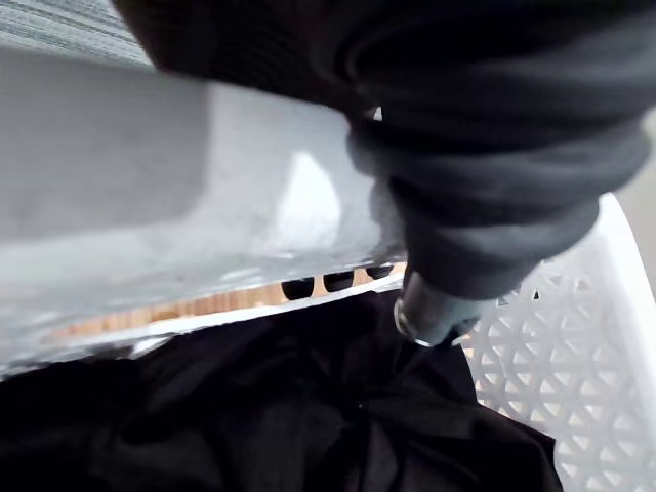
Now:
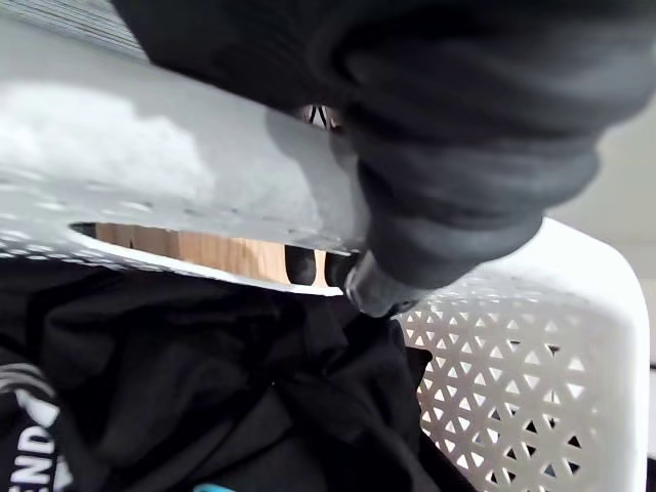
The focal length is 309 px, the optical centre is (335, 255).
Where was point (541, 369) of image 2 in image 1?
out of view
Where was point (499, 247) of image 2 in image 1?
on the gripper
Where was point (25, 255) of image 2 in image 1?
out of view
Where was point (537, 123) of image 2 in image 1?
on the gripper
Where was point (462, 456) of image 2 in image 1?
out of view
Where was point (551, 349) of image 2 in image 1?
out of view
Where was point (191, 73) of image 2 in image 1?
on the gripper
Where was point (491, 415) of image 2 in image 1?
out of view
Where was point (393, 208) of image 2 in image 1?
on the gripper
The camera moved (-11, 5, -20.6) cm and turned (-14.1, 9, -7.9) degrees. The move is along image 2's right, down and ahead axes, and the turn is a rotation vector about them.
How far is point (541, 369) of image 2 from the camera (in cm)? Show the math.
In image 1: out of view, so can't triangulate
Depth by eye ≈ 16.3 cm
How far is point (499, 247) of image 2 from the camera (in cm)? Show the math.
In image 1: it moves with the camera, so can't triangulate
Depth by eye ≈ 6.2 cm
